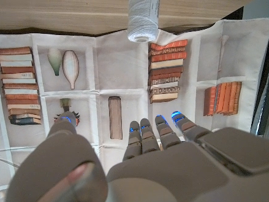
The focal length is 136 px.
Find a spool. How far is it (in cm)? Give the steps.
Position in the image: (144, 19)
Endpoints: (128, 21), (158, 21)
Apparent span = 158 − 128 = 30 px
Physical span ≈ 4.7 cm
Depth = focal length × physical span ÷ apparent span = 136 × 4.7 ÷ 30 = 21.3 cm
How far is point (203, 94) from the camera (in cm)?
52.2
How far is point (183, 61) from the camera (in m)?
0.51
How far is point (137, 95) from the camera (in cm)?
49.9
